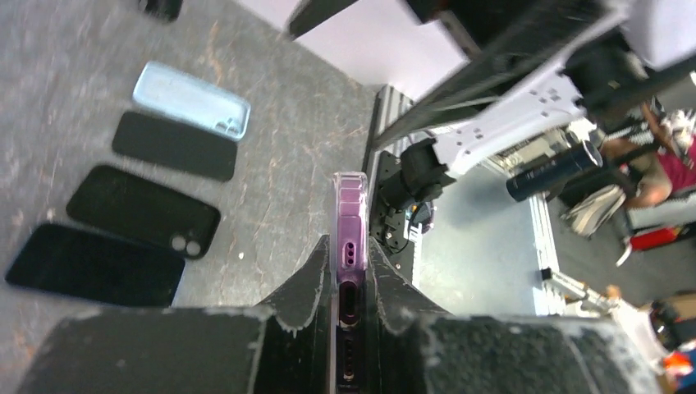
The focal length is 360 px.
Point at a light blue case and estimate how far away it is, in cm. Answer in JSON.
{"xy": [170, 92], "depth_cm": 50.3}
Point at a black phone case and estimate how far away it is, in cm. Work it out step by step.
Pixel: (119, 203)
Edges: (133, 239), (154, 183)
Size in pixels = √((154 - 133)² + (239 - 183)²) = 60 px
Actual size ≈ 7.3 cm
Distance = focal length × actual size / size in pixels = 360 × 7.3 / 60 = 43.8 cm
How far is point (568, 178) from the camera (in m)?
0.83
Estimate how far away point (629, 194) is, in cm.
295.0
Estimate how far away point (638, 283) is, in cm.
324.3
